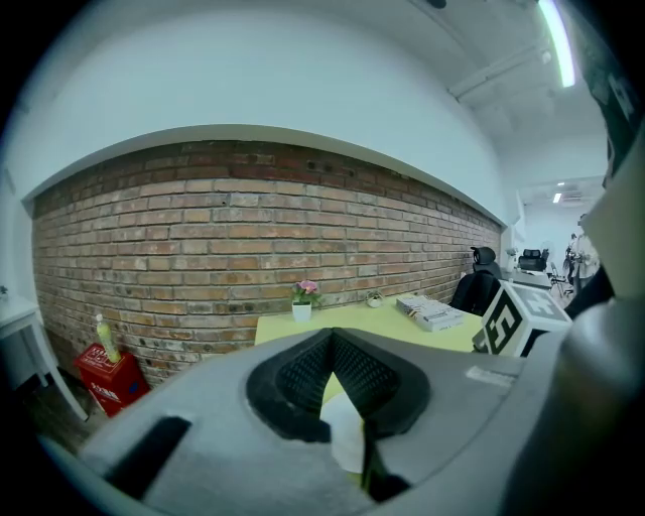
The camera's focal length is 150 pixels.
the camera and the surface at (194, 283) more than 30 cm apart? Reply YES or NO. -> YES
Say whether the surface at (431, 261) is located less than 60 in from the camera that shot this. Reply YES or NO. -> YES
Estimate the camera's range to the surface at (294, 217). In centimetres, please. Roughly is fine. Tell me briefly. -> Seen from the camera, the surface at (294, 217) lies at a depth of 58 cm.
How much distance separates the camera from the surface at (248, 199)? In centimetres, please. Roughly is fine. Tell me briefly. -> In camera coordinates, the surface at (248, 199) has a depth of 52 cm.
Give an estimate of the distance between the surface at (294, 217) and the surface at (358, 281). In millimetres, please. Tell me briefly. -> The Euclidean distance from the surface at (294, 217) to the surface at (358, 281) measures 405 mm.
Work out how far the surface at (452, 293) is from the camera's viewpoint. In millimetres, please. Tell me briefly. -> The surface at (452, 293) is at a depth of 1031 mm.
